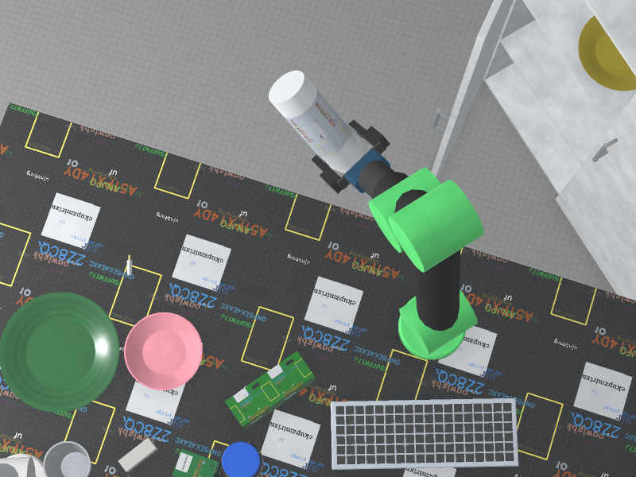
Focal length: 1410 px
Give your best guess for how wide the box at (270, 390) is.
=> Around 0.06 metres
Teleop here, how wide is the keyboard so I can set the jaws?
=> Around 0.13 metres
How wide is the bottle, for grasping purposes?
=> Around 0.07 metres
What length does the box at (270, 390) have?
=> Around 0.17 metres
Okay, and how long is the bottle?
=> Around 0.21 metres
